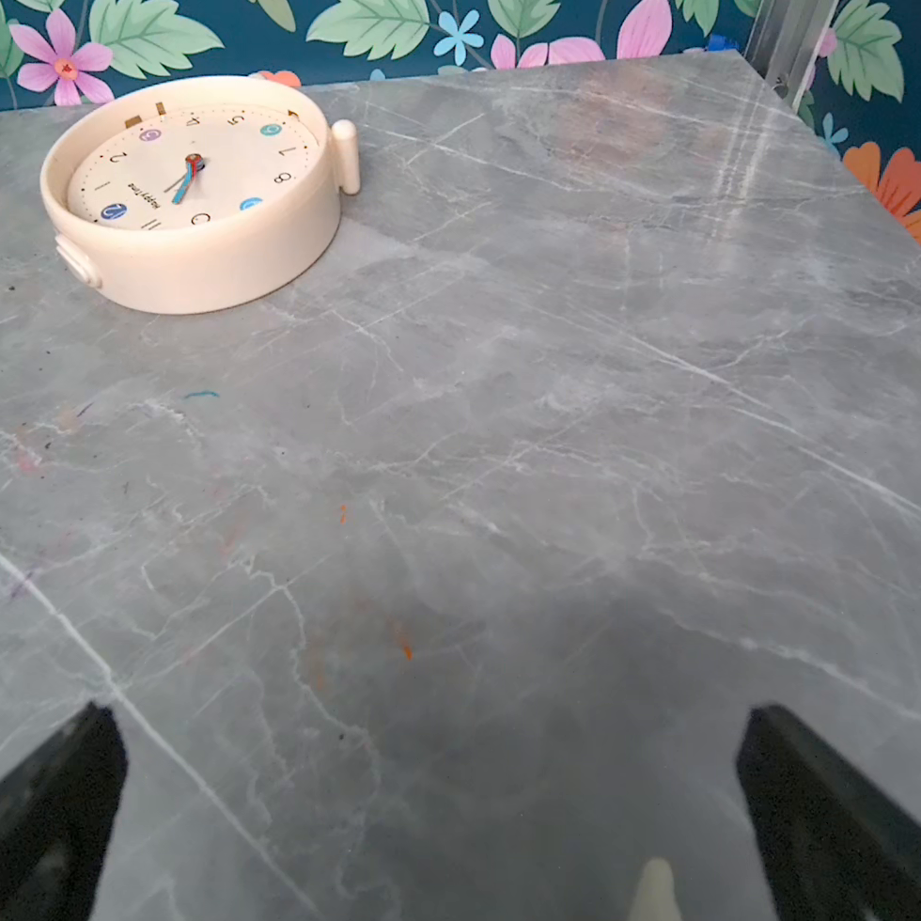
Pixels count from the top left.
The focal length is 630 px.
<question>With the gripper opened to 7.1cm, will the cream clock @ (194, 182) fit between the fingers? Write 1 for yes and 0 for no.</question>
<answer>0</answer>
